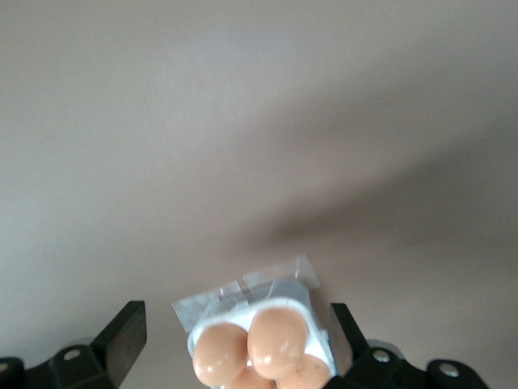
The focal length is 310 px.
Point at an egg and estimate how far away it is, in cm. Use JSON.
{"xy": [278, 334], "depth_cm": 21.7}
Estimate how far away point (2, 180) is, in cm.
26.8
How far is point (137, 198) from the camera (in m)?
0.255
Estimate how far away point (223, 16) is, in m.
0.208
